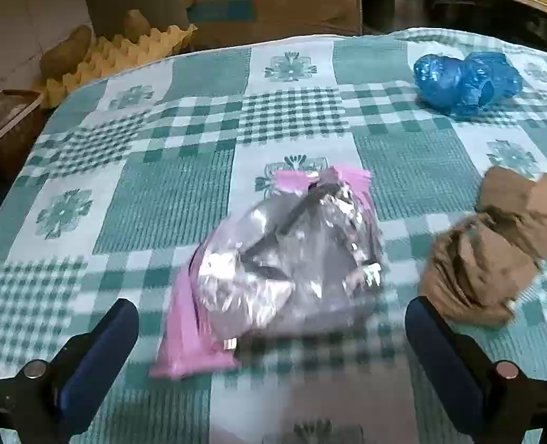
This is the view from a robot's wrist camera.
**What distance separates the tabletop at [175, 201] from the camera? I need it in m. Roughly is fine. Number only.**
0.19

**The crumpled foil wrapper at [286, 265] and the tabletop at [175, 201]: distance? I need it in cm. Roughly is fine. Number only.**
10

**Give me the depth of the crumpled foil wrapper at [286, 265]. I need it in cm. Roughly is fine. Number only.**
12

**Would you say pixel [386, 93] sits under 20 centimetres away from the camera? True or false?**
false

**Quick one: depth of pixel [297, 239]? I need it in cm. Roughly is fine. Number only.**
13

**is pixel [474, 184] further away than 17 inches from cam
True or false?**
false

